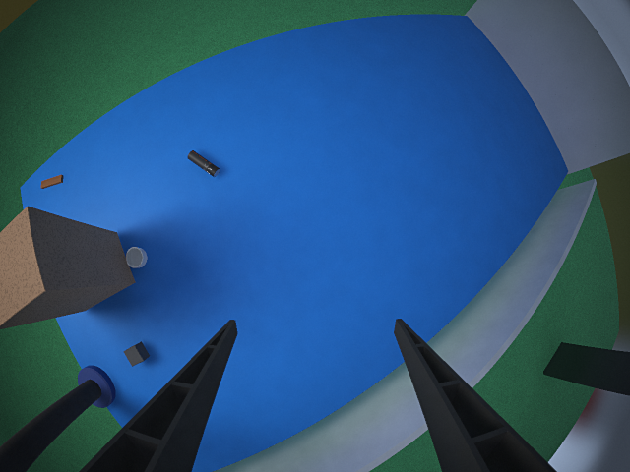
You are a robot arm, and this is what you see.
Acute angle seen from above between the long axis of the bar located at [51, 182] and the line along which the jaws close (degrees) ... 8
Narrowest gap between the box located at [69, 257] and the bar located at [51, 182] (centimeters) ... 17.3
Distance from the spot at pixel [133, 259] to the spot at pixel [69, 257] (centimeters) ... 16.7
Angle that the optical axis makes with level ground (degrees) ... 77
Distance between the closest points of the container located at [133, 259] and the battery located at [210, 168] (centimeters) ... 17.9
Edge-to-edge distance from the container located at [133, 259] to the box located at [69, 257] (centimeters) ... 0.7
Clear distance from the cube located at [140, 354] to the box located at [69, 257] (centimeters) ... 9.9
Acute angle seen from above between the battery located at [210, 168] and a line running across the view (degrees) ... 34
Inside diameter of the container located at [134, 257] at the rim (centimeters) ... 3.2
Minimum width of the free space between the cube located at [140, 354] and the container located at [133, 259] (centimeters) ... 13.4
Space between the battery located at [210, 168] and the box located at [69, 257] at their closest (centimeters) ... 19.2
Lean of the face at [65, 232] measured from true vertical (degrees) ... 0
